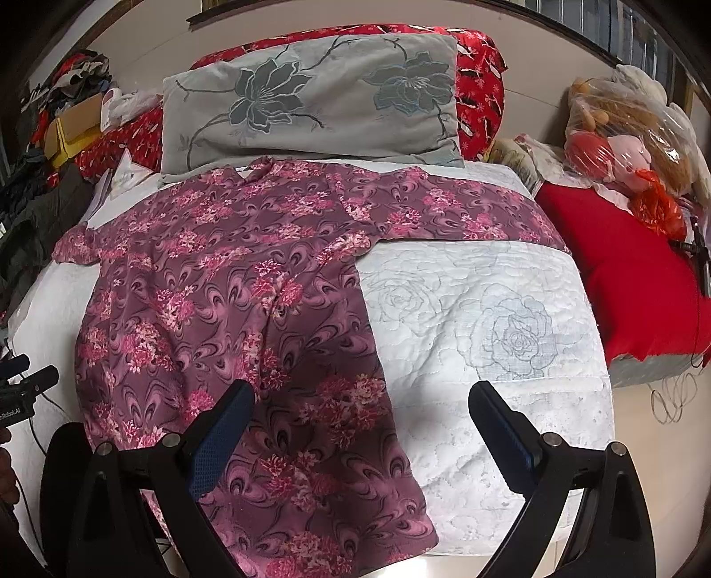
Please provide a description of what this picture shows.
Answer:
A long-sleeved floral garment is spread out on a bed in front of a large pillow, with various bags and fabrics piled on either side and two gripper fingers in the foreground.
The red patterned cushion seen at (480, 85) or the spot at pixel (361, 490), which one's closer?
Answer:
spot at pixel (361, 490)
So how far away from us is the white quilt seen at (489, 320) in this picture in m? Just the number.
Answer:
0.224
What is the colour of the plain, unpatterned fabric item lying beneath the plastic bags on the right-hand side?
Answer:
The plain fabric item is red.
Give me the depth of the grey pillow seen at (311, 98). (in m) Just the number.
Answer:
0.359
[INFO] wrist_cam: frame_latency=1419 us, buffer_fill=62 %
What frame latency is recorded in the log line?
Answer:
The recorded frame latency is 1419 us.
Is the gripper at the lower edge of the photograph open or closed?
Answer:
The gripper is open.
